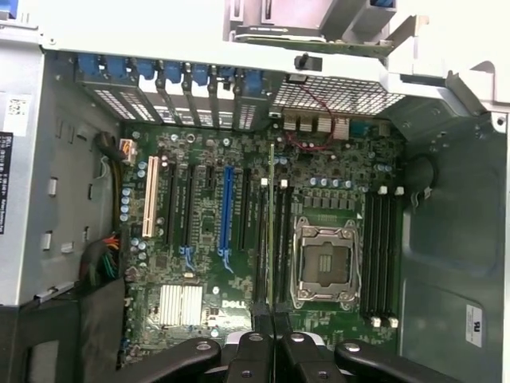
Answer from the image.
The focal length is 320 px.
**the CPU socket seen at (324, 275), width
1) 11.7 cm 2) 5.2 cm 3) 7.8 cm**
3) 7.8 cm

